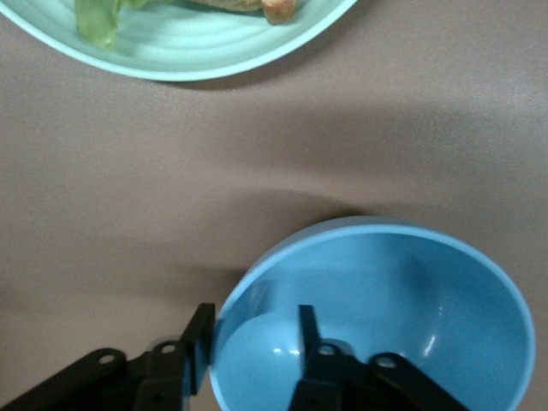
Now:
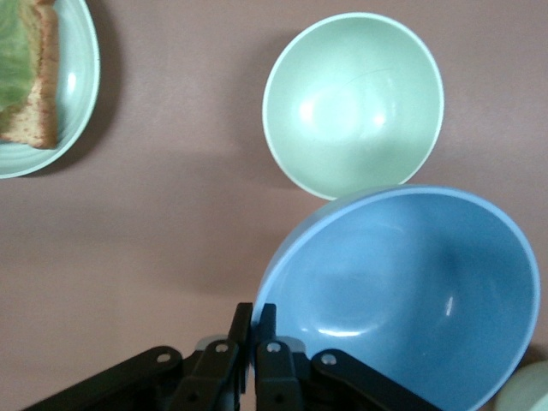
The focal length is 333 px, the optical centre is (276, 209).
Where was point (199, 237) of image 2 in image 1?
[511, 211]
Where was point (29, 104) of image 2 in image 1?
out of view
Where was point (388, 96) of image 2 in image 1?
out of view
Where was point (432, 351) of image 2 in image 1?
out of view
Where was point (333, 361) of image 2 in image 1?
on the gripper
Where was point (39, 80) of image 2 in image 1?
out of view
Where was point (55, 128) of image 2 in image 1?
out of view
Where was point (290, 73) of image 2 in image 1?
out of view
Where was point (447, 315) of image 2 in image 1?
out of view
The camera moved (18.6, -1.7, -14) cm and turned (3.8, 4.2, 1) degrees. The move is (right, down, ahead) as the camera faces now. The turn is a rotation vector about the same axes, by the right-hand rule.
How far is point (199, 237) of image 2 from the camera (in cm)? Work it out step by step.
Match in image 1: (511, 211)
Lens distortion: small
Corrected for the turn = (511, 211) rotated by (-3.8, -4.2, -1) degrees = (477, 229)
Shift in x = 477 - 199 = 278 px
Pixels from centre = 477 - 276 = 201 px
Depth = (focal length × move right - pixels from centre × move ahead) / shift = (333 × 18.6 - 201 × (-14)) / 278 = (6193.8 - (-2814)) / 278 = 9007.8 / 278 = 32.4 cm
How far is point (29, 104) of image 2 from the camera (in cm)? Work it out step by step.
Match in image 1: out of view, so can't triangulate
Depth ≈ 26.1 cm
